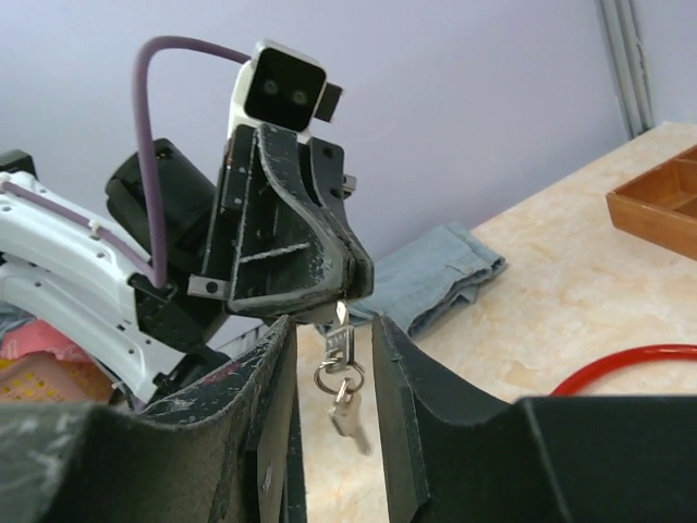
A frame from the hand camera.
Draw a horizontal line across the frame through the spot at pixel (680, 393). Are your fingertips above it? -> yes
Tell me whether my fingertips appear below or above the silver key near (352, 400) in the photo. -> above
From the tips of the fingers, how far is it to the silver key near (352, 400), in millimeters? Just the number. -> 27
